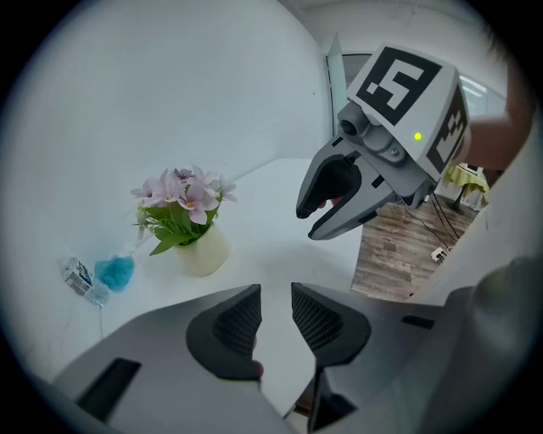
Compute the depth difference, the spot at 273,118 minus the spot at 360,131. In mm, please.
634
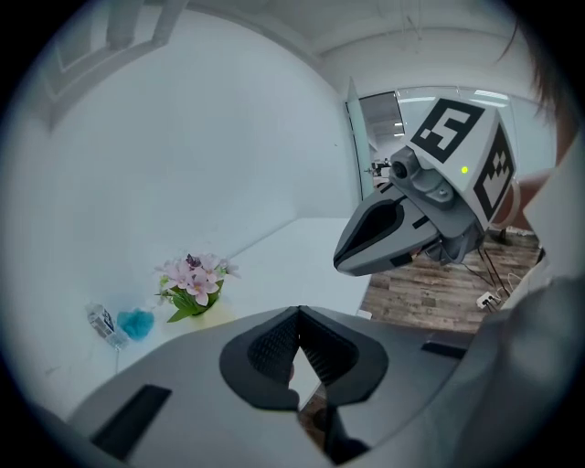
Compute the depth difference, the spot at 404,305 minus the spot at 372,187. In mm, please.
-1204
